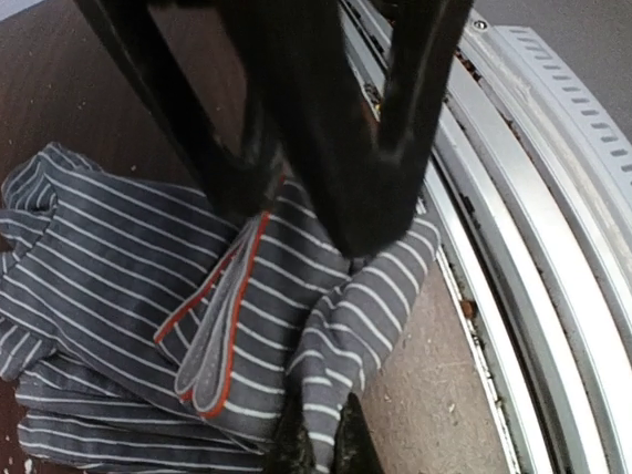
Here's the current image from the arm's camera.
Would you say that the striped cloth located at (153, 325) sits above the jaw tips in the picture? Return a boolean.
True
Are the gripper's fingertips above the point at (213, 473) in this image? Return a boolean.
True
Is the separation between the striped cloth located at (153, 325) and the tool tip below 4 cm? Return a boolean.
False
